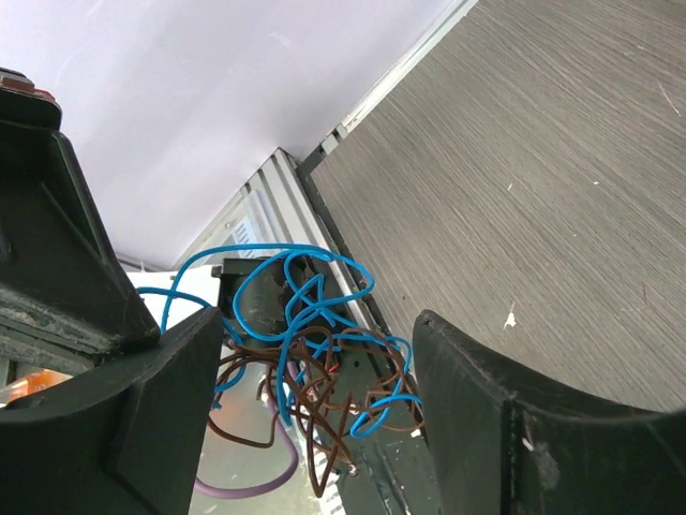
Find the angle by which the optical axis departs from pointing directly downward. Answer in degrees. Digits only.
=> 45
